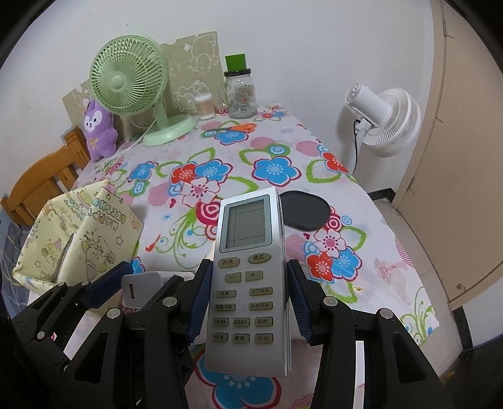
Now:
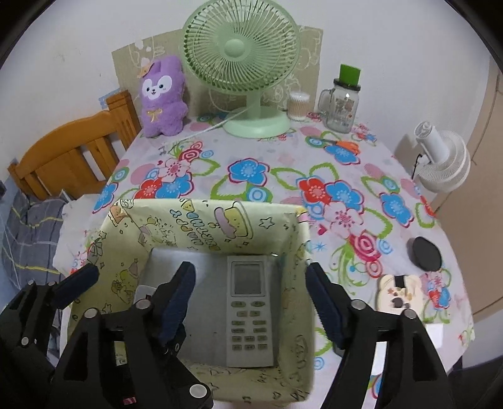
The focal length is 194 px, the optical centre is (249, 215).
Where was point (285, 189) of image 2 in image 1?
[160, 178]
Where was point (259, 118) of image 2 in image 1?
[166, 127]
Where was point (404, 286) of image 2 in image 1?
hidden
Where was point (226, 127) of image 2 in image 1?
[144, 141]
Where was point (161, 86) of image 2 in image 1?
[95, 119]
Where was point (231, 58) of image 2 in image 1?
[117, 89]
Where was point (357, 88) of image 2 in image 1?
[247, 71]
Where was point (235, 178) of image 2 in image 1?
[130, 178]
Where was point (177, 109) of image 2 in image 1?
[108, 136]
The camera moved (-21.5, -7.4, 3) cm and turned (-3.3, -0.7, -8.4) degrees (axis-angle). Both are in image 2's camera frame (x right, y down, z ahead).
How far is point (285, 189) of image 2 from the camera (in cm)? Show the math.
Match in image 1: (160, 178)
Lens distortion: too large to triangulate
Estimated depth: about 30.6 cm
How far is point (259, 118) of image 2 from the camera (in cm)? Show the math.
Match in image 1: (166, 127)
Lens distortion: too large to triangulate
Estimated depth: about 44.1 cm
